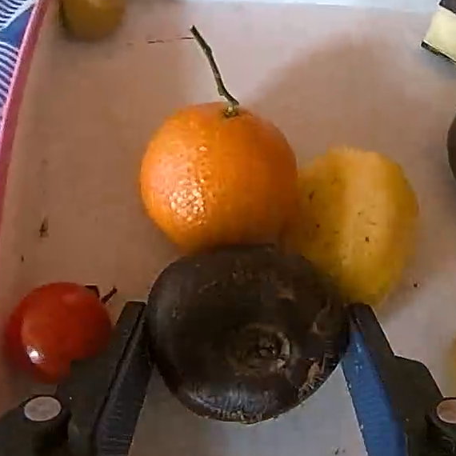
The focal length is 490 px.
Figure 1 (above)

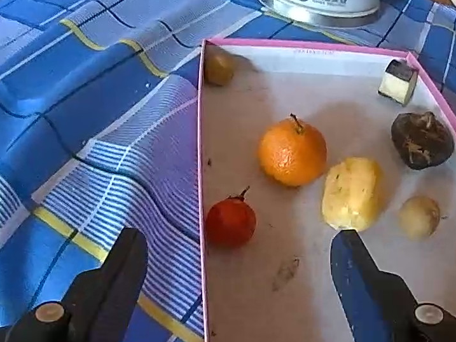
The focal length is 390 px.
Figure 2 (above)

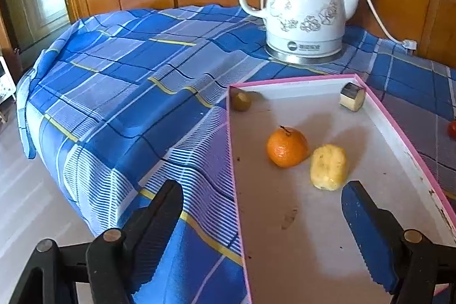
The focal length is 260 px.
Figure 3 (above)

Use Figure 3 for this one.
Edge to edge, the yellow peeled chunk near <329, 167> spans 4 cm.
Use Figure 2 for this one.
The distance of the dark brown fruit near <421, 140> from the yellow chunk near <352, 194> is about 8 cm.
